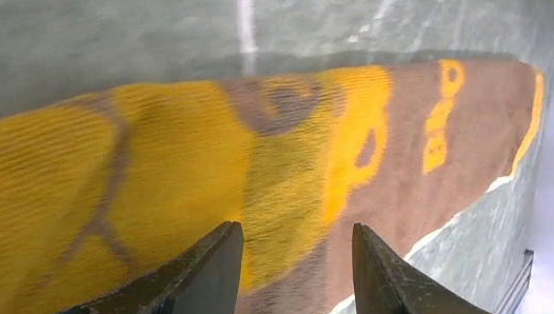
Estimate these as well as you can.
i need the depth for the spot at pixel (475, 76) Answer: The depth is 32.0 centimeters.
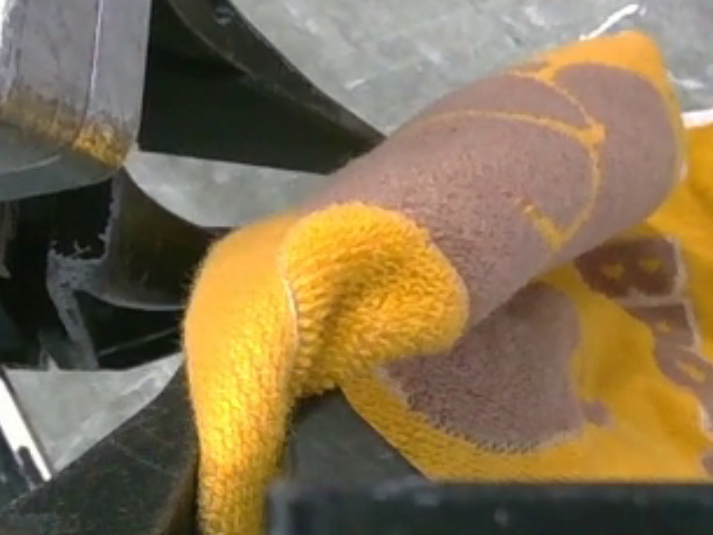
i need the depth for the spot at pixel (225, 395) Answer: The depth is 10.1 centimeters.
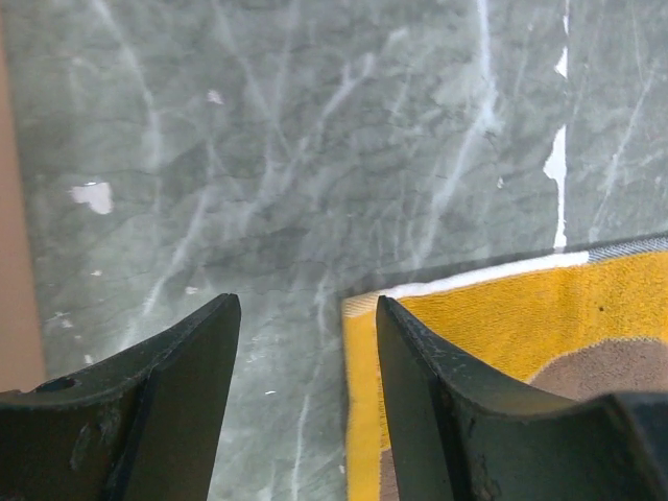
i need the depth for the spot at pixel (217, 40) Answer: The depth is 14.8 centimeters.
